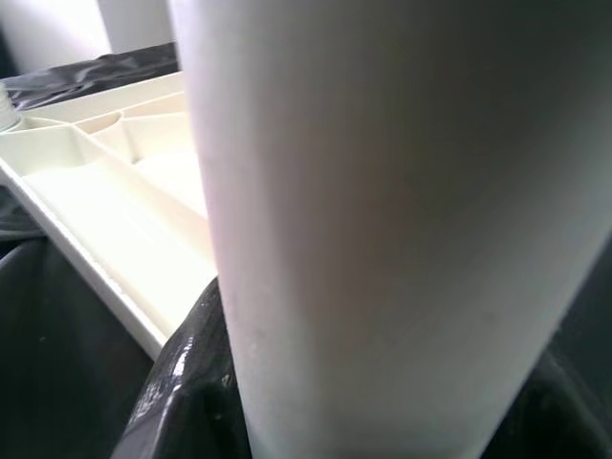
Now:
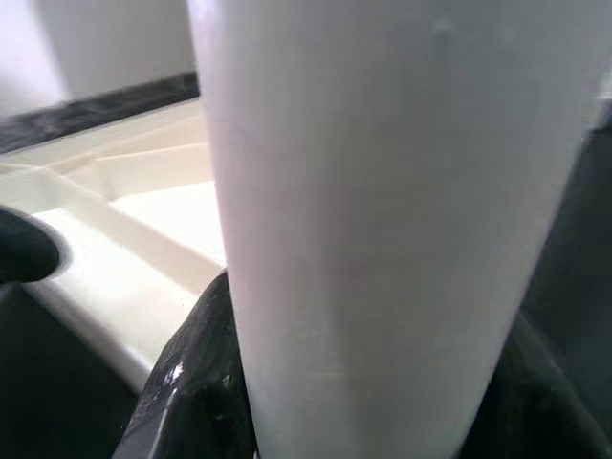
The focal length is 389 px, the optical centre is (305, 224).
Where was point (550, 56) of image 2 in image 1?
out of view
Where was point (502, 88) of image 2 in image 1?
out of view
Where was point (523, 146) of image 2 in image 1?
out of view
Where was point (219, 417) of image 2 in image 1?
on the gripper
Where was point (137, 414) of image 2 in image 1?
on the gripper
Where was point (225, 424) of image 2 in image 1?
on the gripper
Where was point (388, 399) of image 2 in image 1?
out of view
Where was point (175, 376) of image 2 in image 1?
on the gripper
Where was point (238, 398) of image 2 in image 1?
on the gripper
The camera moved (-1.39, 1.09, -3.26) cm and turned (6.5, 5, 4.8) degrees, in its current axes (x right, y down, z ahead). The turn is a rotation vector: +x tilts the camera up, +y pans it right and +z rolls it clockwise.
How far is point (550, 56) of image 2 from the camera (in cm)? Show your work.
Same point in image 1: out of view, so can't triangulate
Estimated depth ≈ 4.0 cm
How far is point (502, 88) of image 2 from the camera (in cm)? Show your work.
Same point in image 1: out of view, so can't triangulate
Estimated depth ≈ 4.1 cm
